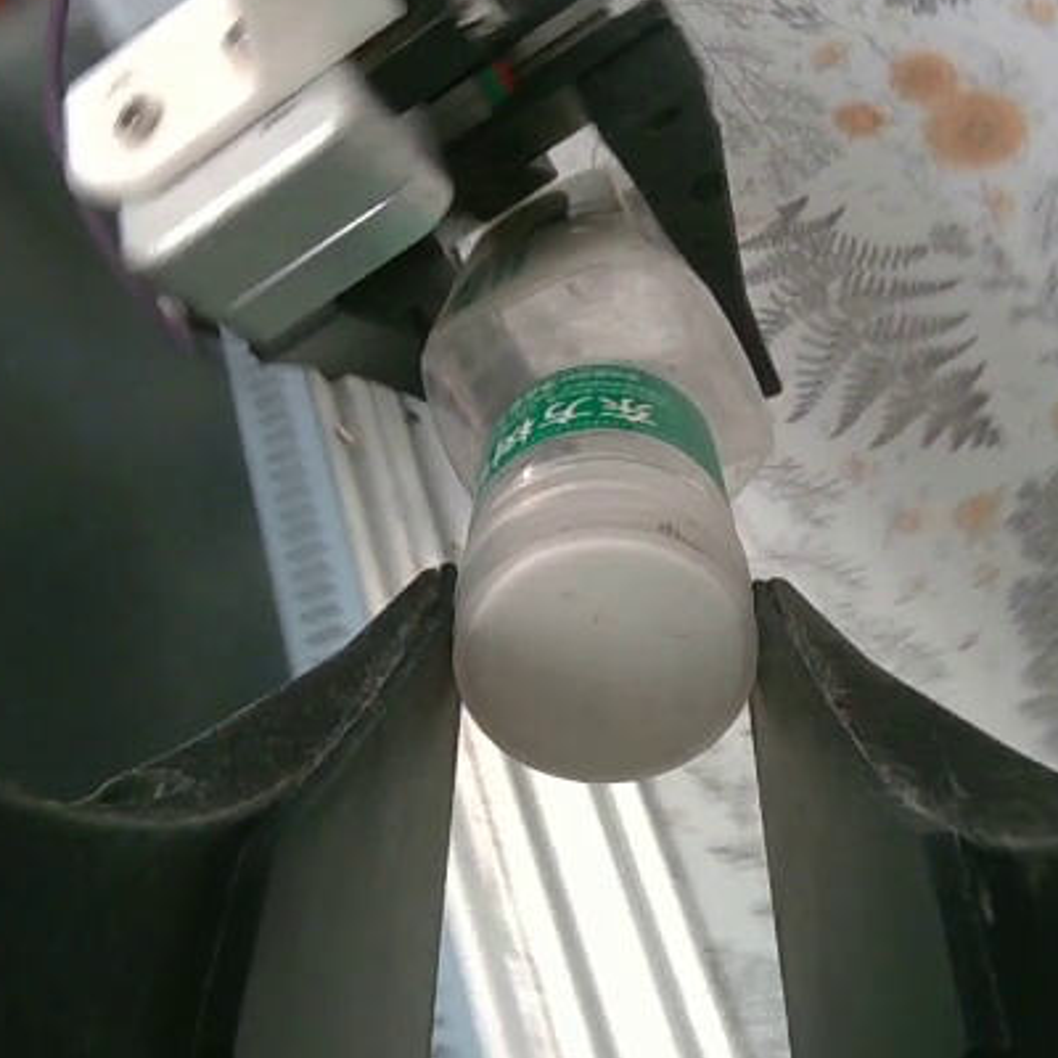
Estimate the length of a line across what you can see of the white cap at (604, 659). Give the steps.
True size ≈ 4.3 cm
Edges: (604, 461), (604, 781)
Apparent size = 781 - 461 = 320 px
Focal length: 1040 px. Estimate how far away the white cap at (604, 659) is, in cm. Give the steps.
Distance = focal length · true size / apparent size = 1040 · 4.3 / 320 = 14.0 cm
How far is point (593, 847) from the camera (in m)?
0.41
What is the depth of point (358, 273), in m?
0.15
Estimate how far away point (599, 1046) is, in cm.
38.1
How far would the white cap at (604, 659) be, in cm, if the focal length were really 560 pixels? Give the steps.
Distance = focal length · true size / apparent size = 560 · 4.3 / 320 = 7.5 cm
